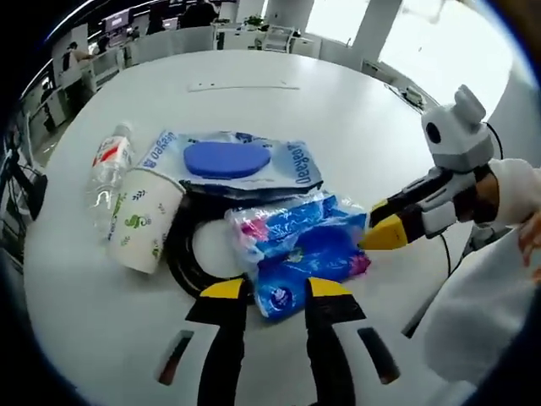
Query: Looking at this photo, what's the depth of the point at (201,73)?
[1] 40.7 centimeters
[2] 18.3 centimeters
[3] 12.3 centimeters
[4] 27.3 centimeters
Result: [1]
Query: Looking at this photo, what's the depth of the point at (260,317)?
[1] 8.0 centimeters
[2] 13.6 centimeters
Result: [2]
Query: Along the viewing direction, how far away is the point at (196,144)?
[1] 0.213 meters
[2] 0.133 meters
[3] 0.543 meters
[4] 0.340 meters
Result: [1]
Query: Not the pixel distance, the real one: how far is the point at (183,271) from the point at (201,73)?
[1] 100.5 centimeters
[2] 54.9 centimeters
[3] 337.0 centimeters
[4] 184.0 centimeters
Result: [2]
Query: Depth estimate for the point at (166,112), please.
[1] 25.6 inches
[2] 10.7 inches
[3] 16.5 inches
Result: [2]
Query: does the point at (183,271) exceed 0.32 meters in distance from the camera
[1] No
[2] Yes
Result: [1]
